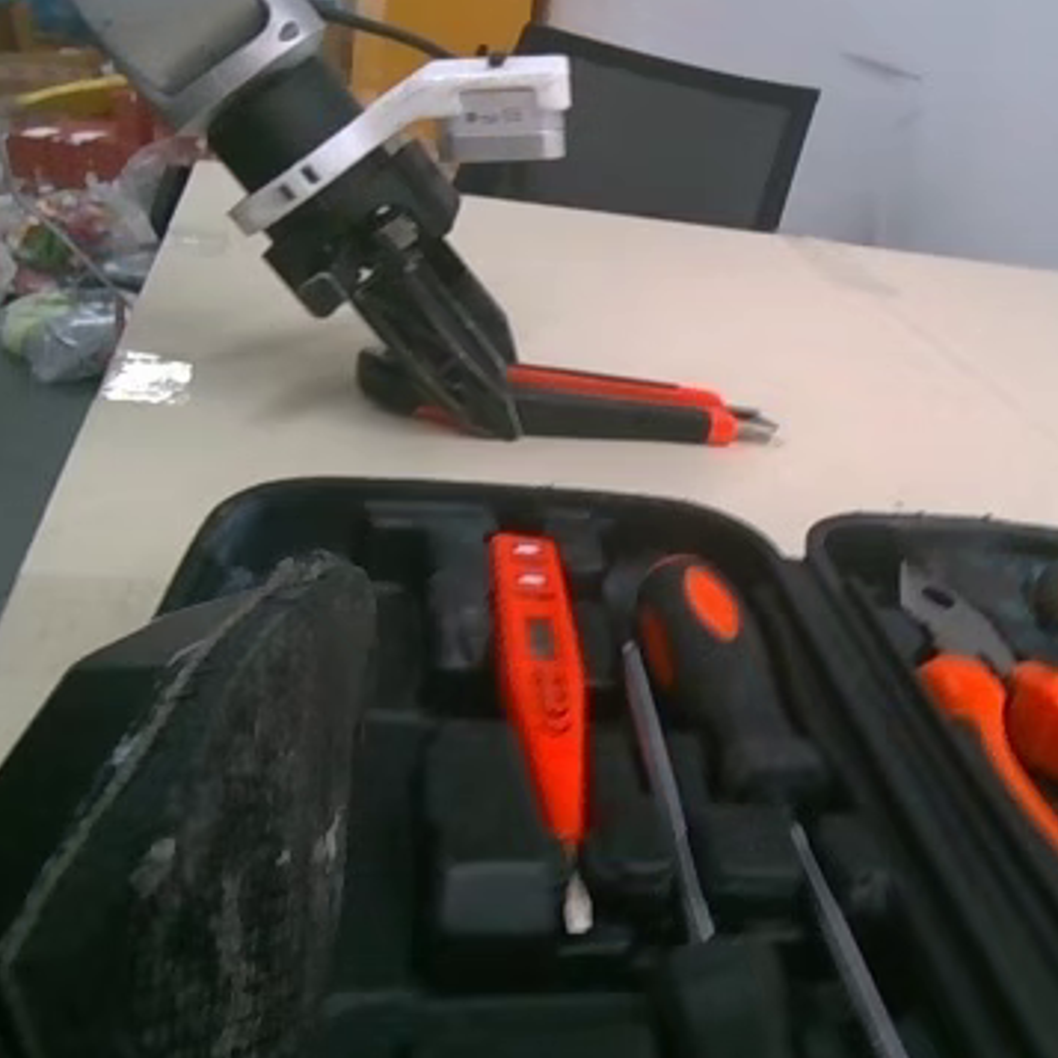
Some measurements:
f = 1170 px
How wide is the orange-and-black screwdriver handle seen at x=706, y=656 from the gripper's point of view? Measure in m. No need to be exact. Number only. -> 0.02
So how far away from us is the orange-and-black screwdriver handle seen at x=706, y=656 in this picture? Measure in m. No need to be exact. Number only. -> 0.26
